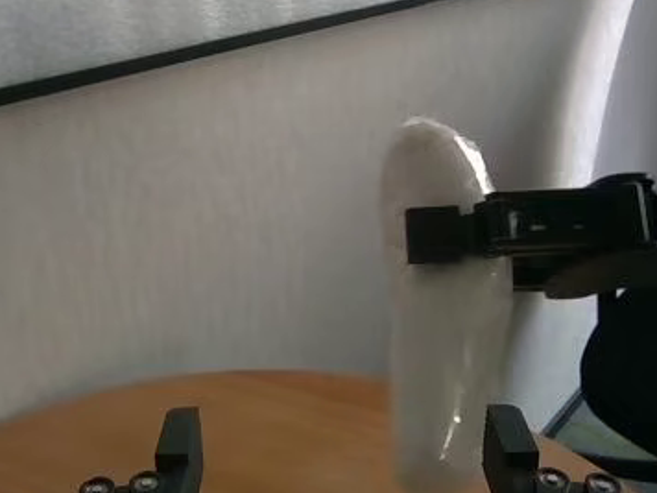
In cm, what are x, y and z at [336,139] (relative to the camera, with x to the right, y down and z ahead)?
(0.9, -11.7, 78.8)

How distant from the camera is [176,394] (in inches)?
22.28

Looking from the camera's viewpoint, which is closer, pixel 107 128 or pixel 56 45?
pixel 56 45

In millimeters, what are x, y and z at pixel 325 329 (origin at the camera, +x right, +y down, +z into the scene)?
(-4, 98, 863)

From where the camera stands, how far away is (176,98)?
604mm

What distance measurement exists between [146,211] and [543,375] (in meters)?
1.184

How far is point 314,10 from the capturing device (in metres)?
0.677

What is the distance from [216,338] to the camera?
0.719 m

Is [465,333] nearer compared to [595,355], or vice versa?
[465,333]

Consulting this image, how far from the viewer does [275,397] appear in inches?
22.01

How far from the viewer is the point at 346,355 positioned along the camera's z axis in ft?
3.002

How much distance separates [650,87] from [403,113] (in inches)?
22.37

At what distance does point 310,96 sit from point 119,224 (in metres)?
0.252

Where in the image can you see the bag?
(436, 329)

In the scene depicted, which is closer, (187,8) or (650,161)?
(187,8)

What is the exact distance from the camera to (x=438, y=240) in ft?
0.764

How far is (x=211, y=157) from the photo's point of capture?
2.138 ft

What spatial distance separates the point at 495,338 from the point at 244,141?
18.57 inches
